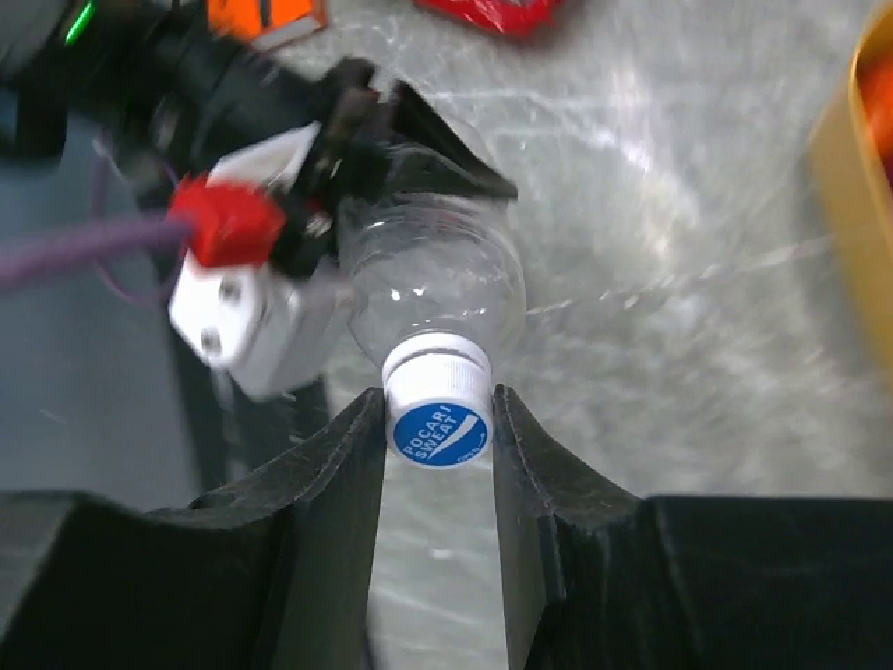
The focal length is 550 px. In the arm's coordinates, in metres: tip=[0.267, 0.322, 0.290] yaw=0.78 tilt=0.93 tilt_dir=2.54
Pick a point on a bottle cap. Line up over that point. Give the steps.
Bottle cap: pixel (436, 376)
Spot straight below the gripper: (437, 399)
Offset right in the image ≈ 0.004 m
Offset up in the image ≈ 0.006 m
Image right, in the arm's axes = (cos(yaw), sin(yaw)) = (cos(0.78), sin(0.78)) = (0.711, 0.703)
Image up, in the arm's axes = (-sin(yaw), cos(yaw)) = (-0.703, 0.711)
Move = offset right · image right + offset up · image up = 0.004 · (0.711, 0.703) + 0.006 · (-0.703, 0.711) = (-0.001, 0.007) m
Target = tip + move = (0.267, 0.322) + (-0.001, 0.007) = (0.266, 0.329) m
Distance to move = √((-0.001)² + 0.007²) = 0.007 m
Lined up before moving (within 0.02 m)? 0.007 < 0.02, so yes
